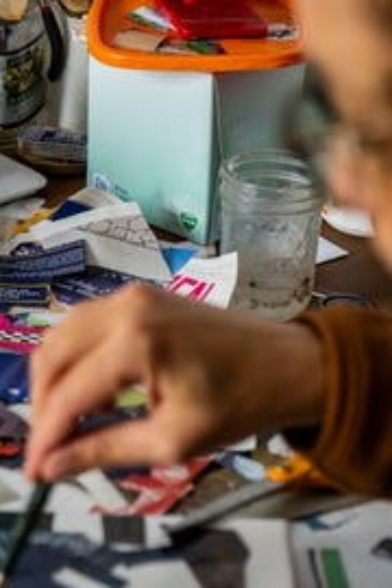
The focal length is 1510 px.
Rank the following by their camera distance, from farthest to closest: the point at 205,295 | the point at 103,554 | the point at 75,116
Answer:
the point at 75,116 → the point at 205,295 → the point at 103,554

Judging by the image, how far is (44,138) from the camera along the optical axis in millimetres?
1395

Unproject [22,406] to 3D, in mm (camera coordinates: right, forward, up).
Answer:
(-115, 1009, -75)

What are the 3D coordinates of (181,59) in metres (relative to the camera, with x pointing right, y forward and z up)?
(-0.01, 1.25, 0.19)

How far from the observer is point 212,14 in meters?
1.32

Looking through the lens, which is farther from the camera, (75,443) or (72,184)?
(72,184)

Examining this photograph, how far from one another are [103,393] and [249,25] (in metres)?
0.54

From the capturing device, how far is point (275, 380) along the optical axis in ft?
2.87

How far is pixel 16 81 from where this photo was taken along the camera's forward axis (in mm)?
1405

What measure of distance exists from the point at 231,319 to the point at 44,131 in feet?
1.85

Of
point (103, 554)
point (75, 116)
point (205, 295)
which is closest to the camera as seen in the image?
point (103, 554)

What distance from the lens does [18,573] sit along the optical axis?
0.81 meters

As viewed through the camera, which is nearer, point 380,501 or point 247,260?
point 380,501

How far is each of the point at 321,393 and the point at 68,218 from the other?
0.46m

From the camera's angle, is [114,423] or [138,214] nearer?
[114,423]

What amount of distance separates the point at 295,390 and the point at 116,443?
11cm

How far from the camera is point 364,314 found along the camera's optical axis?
93 cm

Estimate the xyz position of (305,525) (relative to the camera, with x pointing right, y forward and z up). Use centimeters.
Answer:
(7, 92, -14)

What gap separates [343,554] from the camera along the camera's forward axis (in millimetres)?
895

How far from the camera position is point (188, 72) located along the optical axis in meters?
1.26

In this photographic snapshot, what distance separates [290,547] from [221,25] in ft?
1.92

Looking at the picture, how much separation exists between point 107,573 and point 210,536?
2.9 inches

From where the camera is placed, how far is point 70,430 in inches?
34.3
